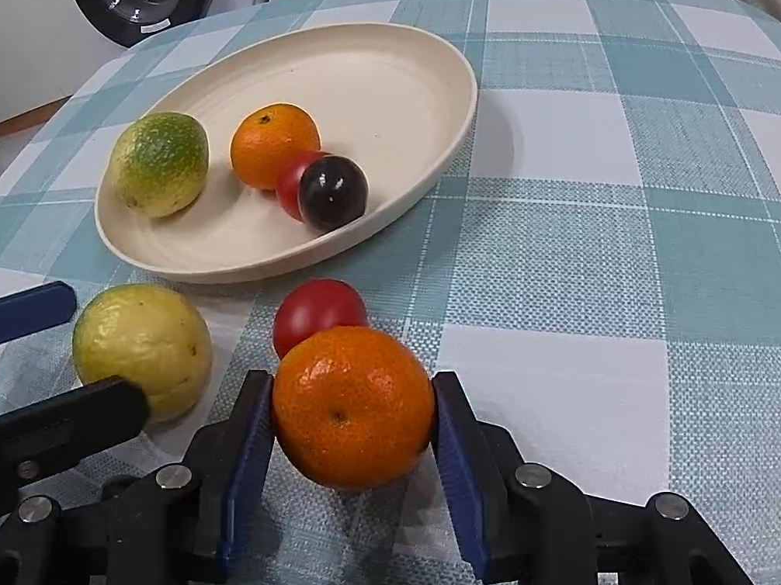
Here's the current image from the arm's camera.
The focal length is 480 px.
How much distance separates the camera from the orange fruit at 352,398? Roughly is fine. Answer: Approx. 0.10 m
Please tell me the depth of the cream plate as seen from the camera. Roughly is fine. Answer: Approx. 0.24 m
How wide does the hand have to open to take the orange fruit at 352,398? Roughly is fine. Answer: Approx. 0.04 m
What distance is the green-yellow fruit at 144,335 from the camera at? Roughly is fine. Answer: Approx. 0.13 m
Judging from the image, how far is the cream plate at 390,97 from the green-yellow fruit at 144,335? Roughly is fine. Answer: Approx. 0.18 m
